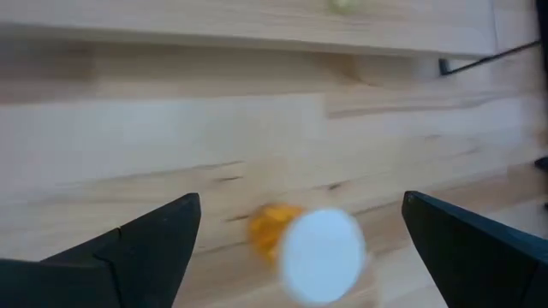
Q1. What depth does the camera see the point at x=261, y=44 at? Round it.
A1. I'd estimate 15 cm.

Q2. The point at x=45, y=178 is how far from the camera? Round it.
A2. About 15 cm.

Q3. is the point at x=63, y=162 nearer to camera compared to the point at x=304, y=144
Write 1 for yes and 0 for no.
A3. 1

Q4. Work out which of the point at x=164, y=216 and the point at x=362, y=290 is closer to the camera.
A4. Pretty sure it's the point at x=164, y=216.

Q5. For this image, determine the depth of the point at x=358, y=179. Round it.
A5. About 23 cm.

